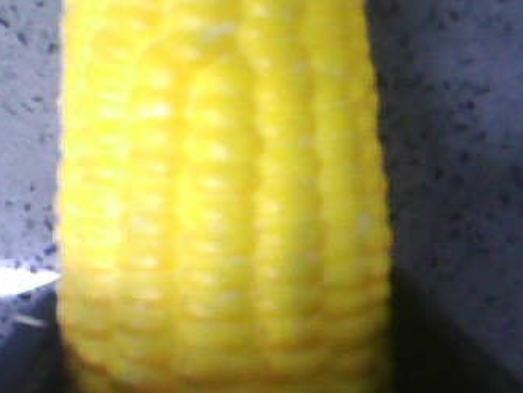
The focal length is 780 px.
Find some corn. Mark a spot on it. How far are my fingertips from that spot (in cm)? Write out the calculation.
Where the fingertips would meet: pixel (236, 350), depth ≈ 11.7 cm
Corn: pixel (227, 237), depth ≈ 8.7 cm
Ahead = object depth − fingertip depth = 8.7 − 11.7 = -3.0 cm
Right of the fingertips ≈ -0.2 cm
Down from the fingertips ≈ -2.1 cm
Total distance = √(ahead² + right² + down²) = √((-3.0)² + (-0.2)² + (-2.1)²) = 3.7 cm
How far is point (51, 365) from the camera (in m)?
0.09
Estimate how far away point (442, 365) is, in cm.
8.7
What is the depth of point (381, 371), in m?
0.09
